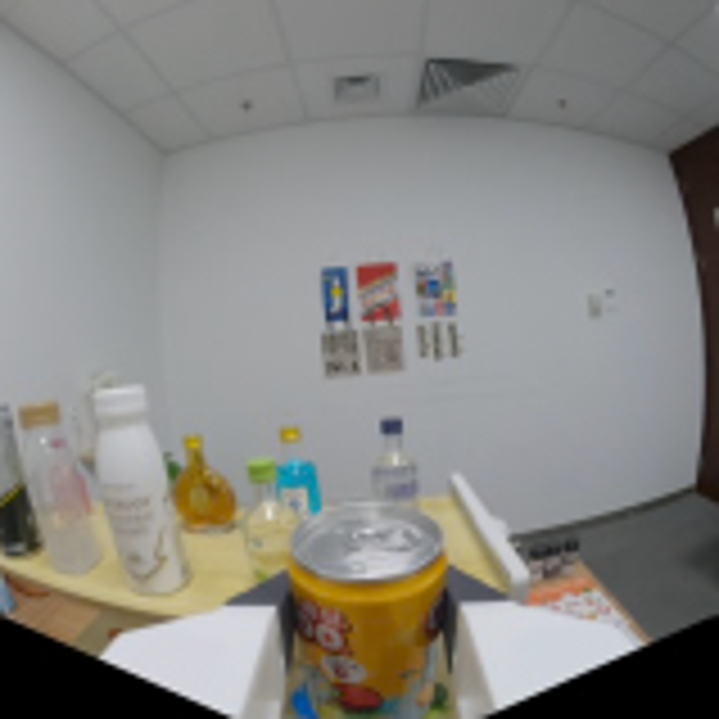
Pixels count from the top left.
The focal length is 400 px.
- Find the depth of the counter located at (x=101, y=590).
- approx. 210 millimeters
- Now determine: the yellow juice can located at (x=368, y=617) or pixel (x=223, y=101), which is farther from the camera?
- pixel (x=223, y=101)
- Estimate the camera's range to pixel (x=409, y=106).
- approx. 1905 millimeters
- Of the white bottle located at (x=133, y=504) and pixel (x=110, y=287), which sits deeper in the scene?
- pixel (x=110, y=287)
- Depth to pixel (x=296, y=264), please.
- approx. 2032 millimeters
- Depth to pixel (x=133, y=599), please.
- approx. 206 millimeters
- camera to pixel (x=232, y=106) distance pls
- approx. 1716 millimeters
